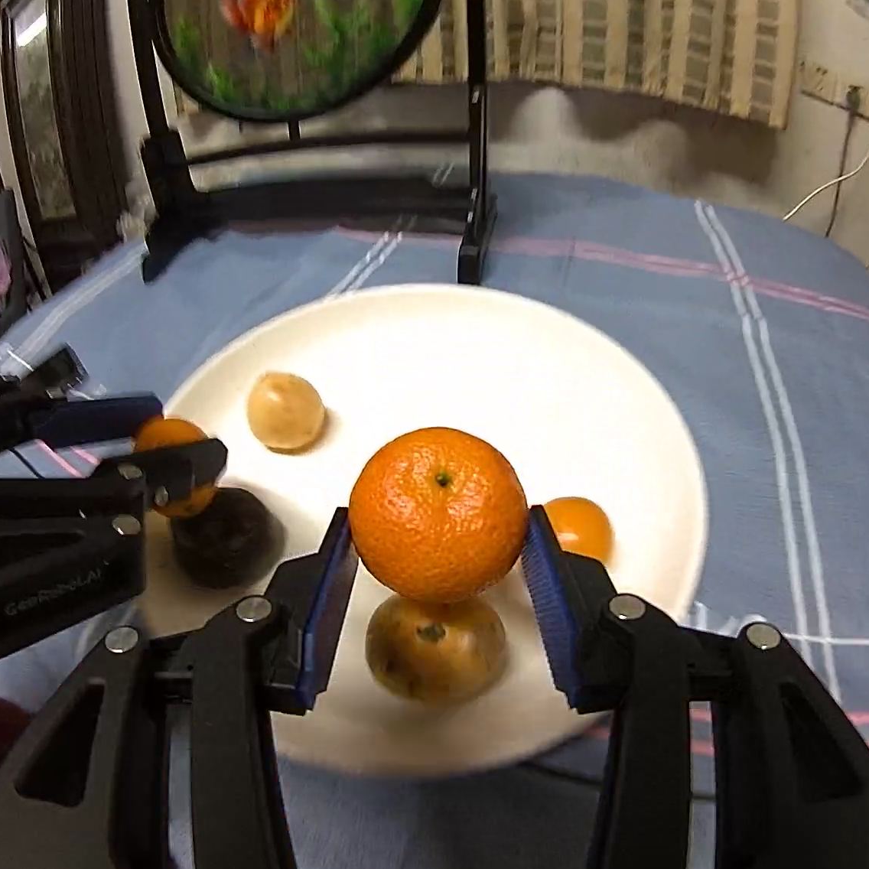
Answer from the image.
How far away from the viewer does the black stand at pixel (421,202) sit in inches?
15.3 inches

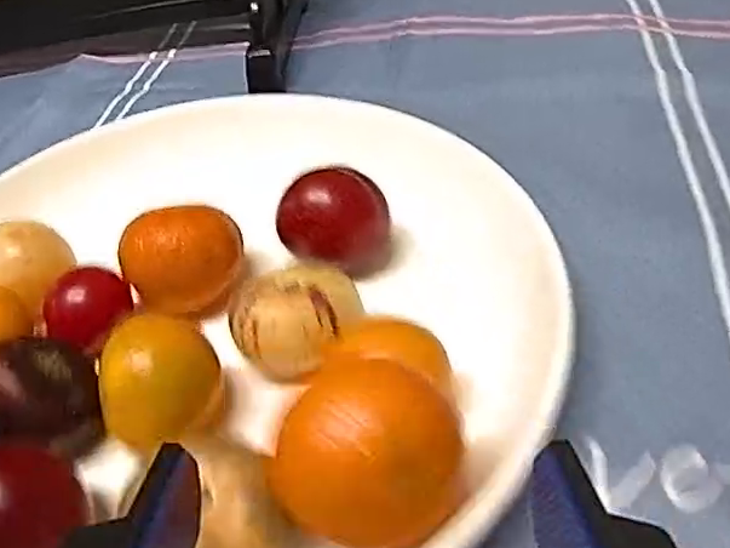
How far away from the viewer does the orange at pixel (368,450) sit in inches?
6.2 inches

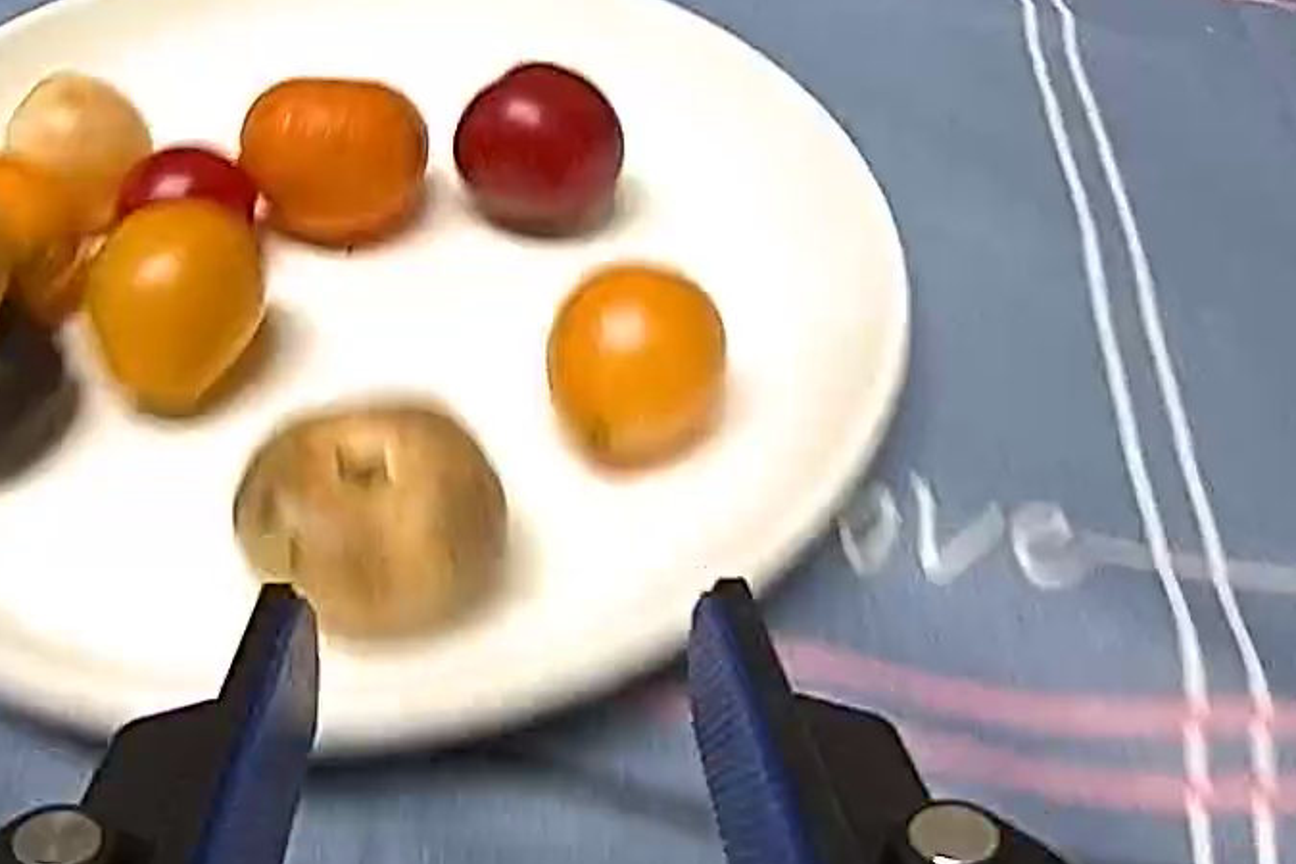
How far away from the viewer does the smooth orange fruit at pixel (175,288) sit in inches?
8.8 inches

